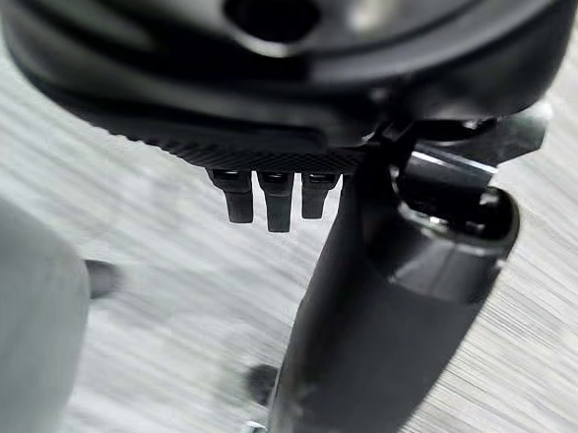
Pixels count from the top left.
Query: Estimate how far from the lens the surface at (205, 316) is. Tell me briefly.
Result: Approximately 571 mm.
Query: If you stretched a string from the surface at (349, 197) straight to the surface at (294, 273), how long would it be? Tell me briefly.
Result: roughly 548 mm
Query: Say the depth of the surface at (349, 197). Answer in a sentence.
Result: It's about 65 mm away.
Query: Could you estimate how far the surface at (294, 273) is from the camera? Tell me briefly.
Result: Somewhere near 601 mm.
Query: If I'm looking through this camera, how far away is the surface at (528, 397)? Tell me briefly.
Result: About 674 mm from the camera.
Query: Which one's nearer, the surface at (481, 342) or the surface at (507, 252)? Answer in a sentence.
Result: The surface at (507, 252) is the nearer one.
